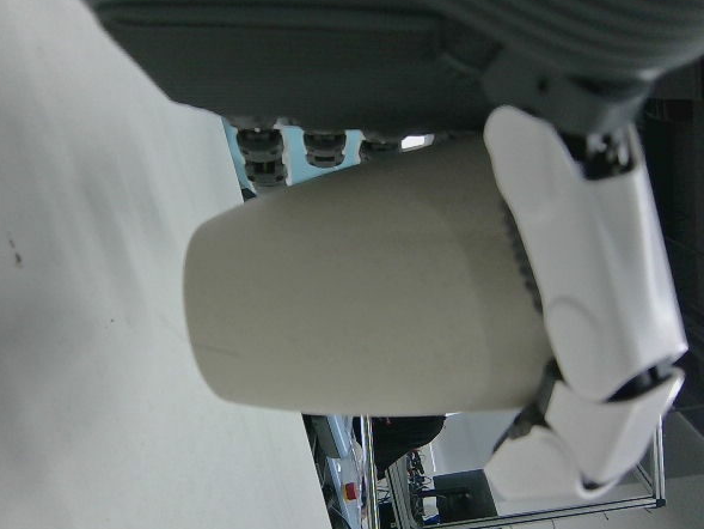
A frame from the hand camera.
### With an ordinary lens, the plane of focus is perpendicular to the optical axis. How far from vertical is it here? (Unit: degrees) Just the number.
6

